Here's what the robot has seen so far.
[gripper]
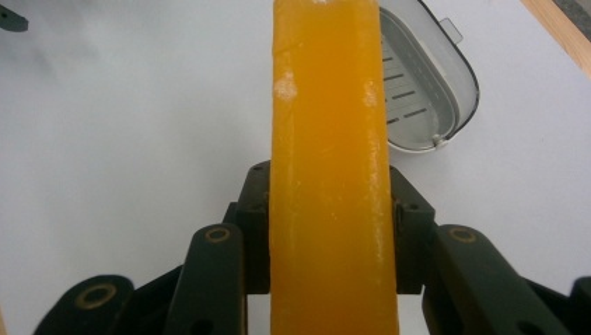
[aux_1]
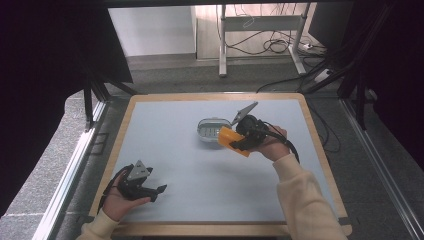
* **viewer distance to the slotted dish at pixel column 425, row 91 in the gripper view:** 23.3 centimetres
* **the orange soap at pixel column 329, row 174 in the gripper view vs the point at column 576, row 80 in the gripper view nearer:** The orange soap at pixel column 329, row 174 in the gripper view
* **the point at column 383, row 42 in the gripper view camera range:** 24.2 centimetres
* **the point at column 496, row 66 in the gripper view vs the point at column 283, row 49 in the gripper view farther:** The point at column 496, row 66 in the gripper view
